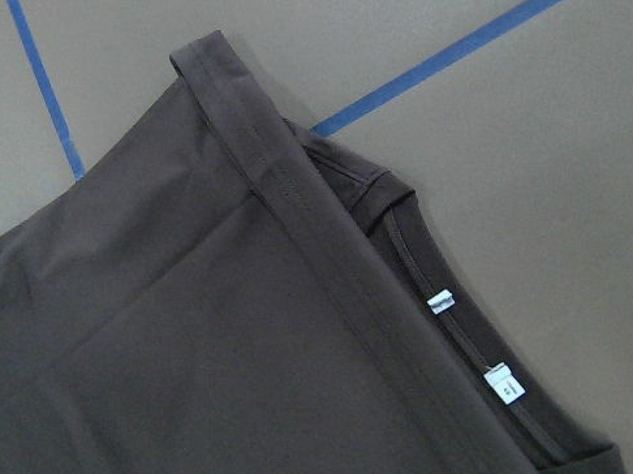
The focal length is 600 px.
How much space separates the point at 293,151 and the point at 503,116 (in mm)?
119

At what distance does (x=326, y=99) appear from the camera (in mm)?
368

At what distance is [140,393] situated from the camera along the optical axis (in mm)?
386

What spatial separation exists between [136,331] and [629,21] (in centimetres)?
33.7

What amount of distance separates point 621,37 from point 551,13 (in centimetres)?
3.8

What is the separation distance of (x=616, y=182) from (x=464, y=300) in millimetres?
97

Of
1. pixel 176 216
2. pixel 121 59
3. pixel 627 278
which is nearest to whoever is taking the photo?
pixel 627 278

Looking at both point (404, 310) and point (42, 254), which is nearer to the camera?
point (404, 310)

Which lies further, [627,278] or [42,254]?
[42,254]

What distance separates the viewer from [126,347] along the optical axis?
0.391 meters

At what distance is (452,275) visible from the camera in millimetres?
337

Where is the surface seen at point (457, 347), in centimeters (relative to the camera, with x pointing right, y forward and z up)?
(7.7, 33.2, -6.0)

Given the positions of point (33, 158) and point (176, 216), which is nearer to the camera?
point (176, 216)

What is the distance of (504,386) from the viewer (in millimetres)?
322

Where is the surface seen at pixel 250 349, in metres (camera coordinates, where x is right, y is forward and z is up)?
(-0.041, 0.369, -0.070)

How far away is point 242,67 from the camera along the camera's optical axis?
383mm

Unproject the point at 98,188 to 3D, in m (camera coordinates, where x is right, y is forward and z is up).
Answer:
(-0.151, 0.413, 0.034)

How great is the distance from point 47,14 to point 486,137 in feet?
1.091

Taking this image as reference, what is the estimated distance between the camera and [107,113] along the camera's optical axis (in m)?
0.421

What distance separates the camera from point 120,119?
0.417 m

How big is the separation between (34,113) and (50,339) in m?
0.168

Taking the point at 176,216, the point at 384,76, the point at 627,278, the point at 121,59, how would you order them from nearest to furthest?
the point at 627,278
the point at 384,76
the point at 176,216
the point at 121,59

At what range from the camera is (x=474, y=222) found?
1.104ft
